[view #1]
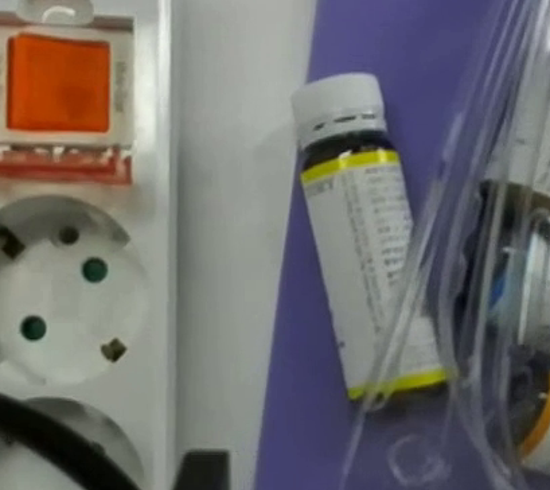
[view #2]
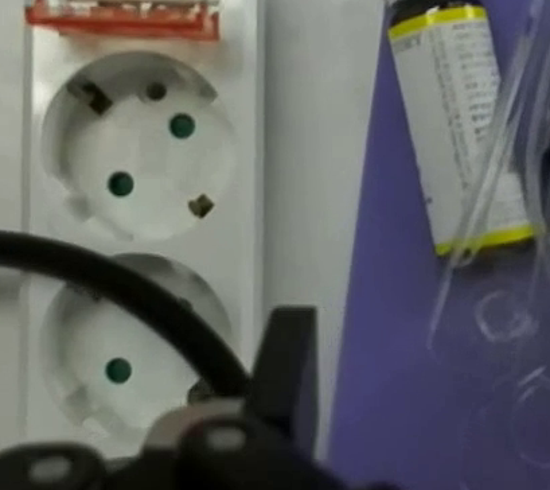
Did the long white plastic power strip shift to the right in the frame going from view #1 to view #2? yes
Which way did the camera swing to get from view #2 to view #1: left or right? right
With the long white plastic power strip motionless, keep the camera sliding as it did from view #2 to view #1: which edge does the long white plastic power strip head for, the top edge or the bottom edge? the bottom edge
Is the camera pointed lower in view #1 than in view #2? no
